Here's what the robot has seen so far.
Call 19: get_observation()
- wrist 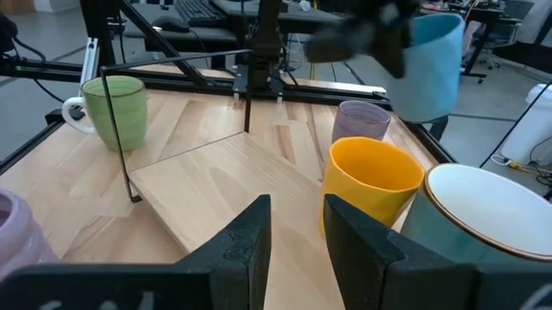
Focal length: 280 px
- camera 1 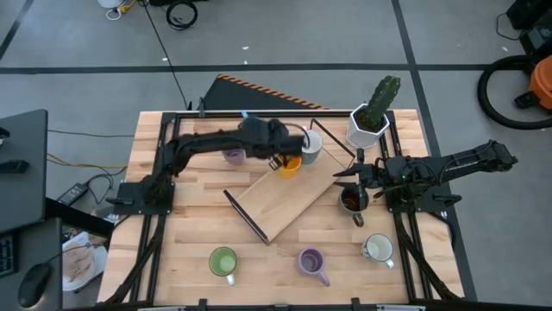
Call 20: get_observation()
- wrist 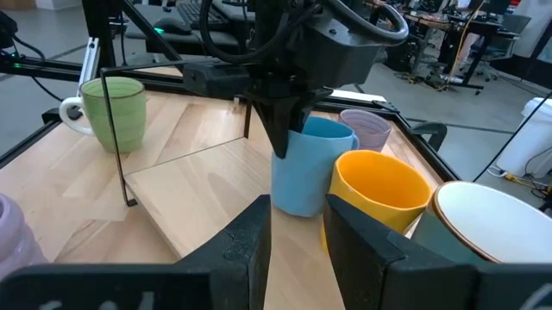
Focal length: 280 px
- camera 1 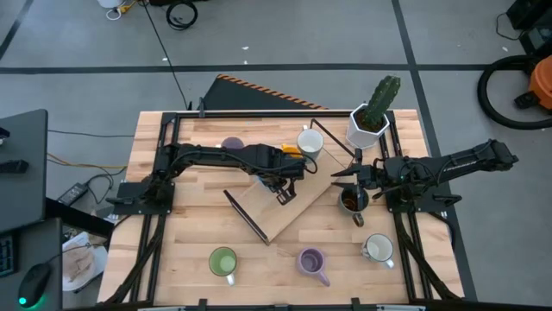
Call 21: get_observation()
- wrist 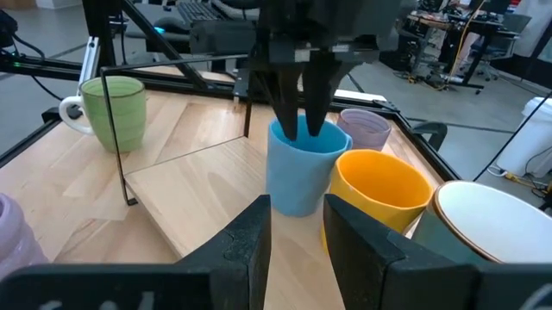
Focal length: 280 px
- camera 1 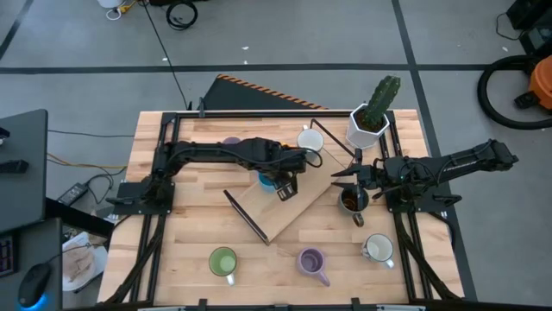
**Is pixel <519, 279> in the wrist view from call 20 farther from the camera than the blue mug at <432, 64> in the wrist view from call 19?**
no

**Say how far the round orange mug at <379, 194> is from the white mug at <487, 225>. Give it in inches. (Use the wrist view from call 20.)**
4.3 inches

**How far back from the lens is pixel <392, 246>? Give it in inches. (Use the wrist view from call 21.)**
2.6 inches

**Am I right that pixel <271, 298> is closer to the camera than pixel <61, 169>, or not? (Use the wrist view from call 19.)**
yes

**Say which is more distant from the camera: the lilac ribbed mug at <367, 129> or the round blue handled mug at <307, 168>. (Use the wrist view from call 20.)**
the lilac ribbed mug

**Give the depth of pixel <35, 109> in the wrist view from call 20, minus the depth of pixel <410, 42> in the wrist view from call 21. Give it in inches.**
-74.2 inches

